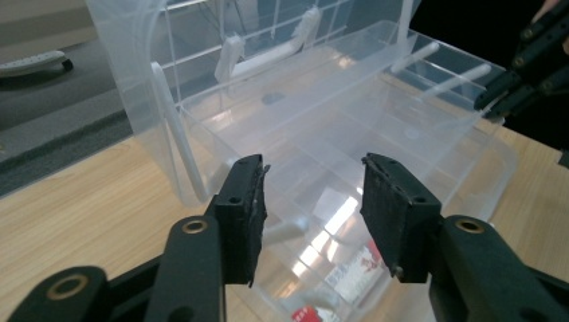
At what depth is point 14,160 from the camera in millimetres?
1151

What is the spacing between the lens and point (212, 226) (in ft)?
0.23

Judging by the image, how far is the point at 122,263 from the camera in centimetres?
32.3

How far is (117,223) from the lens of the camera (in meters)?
0.36

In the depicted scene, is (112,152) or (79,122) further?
(79,122)

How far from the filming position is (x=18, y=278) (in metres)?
0.31

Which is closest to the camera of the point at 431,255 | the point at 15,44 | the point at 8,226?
the point at 431,255

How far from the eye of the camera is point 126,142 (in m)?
0.45

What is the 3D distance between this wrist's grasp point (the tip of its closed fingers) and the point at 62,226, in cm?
37.1

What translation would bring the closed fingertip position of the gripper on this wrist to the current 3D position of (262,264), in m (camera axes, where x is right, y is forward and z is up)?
(-0.035, 0.221, -0.112)

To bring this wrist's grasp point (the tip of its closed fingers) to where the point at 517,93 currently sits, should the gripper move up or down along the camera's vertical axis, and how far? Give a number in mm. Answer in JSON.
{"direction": "up", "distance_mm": 65}

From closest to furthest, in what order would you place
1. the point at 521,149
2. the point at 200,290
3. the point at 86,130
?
the point at 200,290 → the point at 521,149 → the point at 86,130

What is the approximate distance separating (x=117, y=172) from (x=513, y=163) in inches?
19.86

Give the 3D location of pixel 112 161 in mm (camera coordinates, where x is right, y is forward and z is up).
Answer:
(-252, 422, -1)

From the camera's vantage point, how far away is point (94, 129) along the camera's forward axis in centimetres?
132.0

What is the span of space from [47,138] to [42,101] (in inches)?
11.65

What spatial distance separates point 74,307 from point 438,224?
0.08m

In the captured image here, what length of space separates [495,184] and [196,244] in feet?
1.15

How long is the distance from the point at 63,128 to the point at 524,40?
154.9 centimetres

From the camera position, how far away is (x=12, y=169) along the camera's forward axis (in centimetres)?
116.4

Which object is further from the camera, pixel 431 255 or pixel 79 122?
pixel 79 122

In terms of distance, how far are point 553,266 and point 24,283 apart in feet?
1.97

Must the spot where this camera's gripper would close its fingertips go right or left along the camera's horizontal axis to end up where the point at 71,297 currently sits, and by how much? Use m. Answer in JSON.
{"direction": "left", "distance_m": 0.046}

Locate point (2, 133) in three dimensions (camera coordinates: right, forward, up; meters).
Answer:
(-1.187, 1.216, 0.117)

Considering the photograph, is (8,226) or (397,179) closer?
(397,179)

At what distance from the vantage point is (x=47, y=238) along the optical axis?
0.34 m

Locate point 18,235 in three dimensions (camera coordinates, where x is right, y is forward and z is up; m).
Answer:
(-0.311, 0.337, -0.086)
